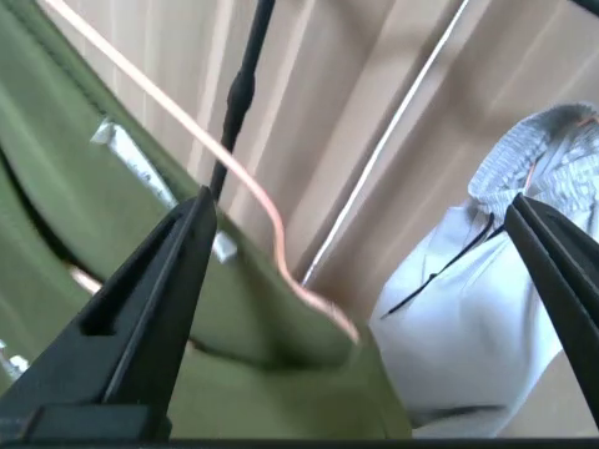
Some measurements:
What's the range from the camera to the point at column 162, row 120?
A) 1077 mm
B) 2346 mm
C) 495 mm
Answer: A
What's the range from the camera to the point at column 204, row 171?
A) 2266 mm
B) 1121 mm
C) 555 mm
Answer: B
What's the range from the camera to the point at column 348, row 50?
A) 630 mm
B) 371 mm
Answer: A
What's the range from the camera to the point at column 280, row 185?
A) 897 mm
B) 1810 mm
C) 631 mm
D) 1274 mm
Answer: A
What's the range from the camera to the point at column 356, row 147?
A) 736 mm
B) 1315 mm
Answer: A
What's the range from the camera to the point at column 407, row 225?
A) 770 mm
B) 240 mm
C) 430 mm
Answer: A
